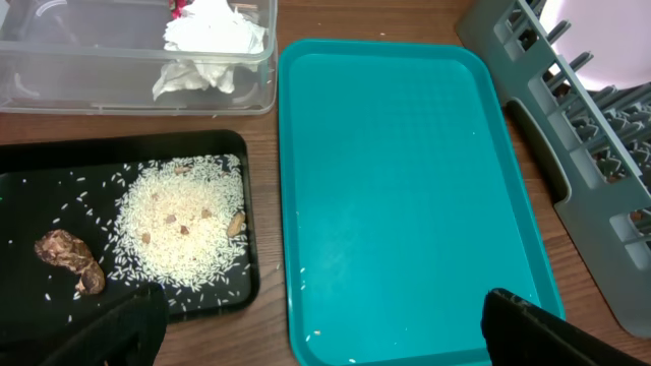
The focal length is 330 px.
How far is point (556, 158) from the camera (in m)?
0.41
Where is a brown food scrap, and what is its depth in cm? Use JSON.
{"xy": [62, 250], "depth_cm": 29.8}
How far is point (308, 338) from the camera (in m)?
0.33
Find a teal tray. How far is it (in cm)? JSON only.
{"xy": [410, 230], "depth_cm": 38.4}
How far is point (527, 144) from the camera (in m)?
0.46
